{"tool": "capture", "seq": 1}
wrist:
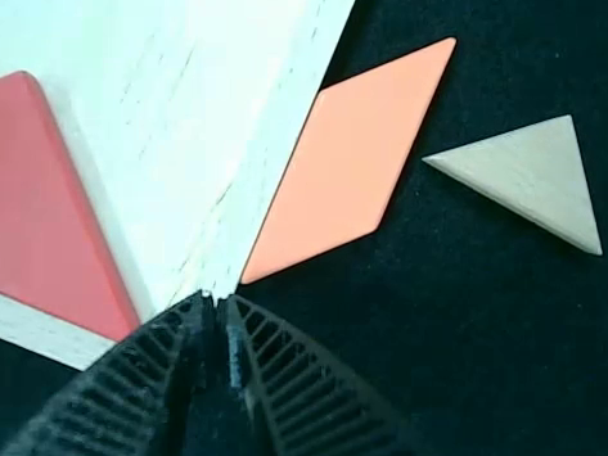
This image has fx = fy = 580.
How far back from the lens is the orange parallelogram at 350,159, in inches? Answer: About 5.4 inches.
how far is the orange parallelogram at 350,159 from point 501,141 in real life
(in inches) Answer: About 1.4 inches.
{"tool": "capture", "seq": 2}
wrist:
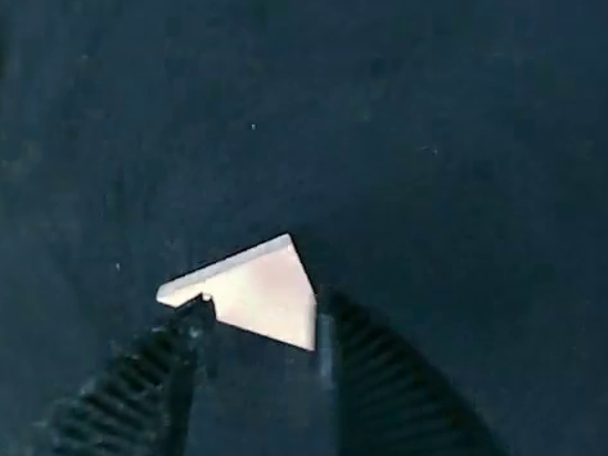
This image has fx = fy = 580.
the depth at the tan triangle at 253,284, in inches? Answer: About 5.5 inches.
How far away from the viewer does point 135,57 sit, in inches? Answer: About 4.9 inches.
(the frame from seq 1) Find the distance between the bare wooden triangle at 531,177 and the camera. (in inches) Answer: About 5.6 inches.
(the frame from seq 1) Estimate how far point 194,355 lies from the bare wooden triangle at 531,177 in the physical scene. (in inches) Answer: About 3.5 inches.
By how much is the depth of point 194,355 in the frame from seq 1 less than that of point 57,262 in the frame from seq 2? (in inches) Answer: 0.9 inches.
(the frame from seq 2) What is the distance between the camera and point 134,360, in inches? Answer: About 4.1 inches.
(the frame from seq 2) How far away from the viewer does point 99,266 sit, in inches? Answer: About 5.5 inches.
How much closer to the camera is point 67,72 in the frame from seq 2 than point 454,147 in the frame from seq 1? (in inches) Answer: 0.9 inches.
